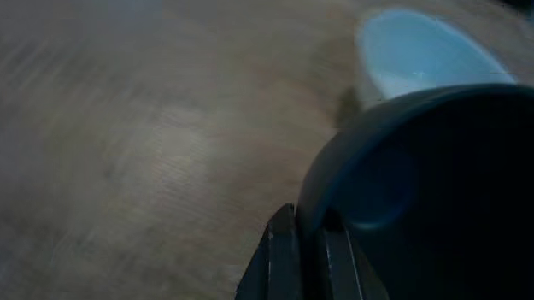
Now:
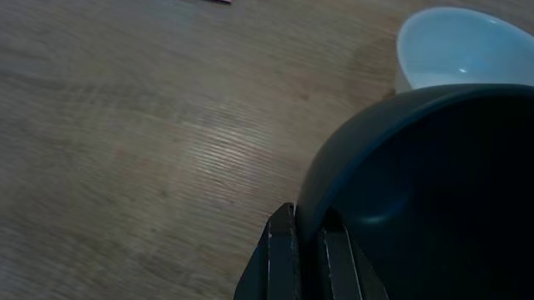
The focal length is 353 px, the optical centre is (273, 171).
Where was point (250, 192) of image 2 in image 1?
[207, 176]
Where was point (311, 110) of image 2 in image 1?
[273, 98]
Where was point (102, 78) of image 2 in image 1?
[43, 43]
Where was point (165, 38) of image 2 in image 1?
[119, 10]
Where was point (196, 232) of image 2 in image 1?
[146, 215]
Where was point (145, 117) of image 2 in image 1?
[92, 90]
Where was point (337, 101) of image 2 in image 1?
[299, 92]
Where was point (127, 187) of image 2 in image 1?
[67, 163]
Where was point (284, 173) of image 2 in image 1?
[244, 159]
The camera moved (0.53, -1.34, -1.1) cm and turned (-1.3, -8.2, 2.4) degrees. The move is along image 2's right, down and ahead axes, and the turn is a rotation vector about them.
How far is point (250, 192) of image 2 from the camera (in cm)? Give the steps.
Match in image 1: (207, 176)
Lens distortion: small
Corrected for the turn = (207, 176) rotated by (1.3, 8.2, -2.4) degrees = (258, 170)
Parallax in y = 170 - 192 = -22 px
Pixels from centre = 170 - 171 = -1 px
Depth = (focal length * move down - pixels from centre * move ahead) / parallax = (353 * (-1.34) - (-1) * (-1.1)) / (-22) = (-473.02 - 1.1) / (-22) = -474.12 / (-22) = 21.6 cm
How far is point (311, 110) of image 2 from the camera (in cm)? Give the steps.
Match in image 1: (273, 98)
Lens distortion: small
Corrected for the turn = (273, 98) rotated by (1.3, 8.2, -2.4) degrees = (321, 88)
Parallax in y = 88 - 110 = -22 px
Pixels from centre = 88 - 171 = -83 px
Depth = (focal length * move down - pixels from centre * move ahead) / parallax = (353 * (-1.34) - (-83) * (-1.1)) / (-22) = (-473.02 - 91.3) / (-22) = -564.32 / (-22) = 25.7 cm
